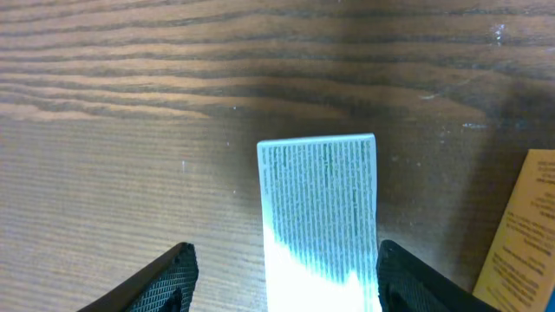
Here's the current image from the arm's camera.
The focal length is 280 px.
In 3D, how far are the fingertips from the yellow box at column 515, row 284 in meters?
Around 0.090 m.

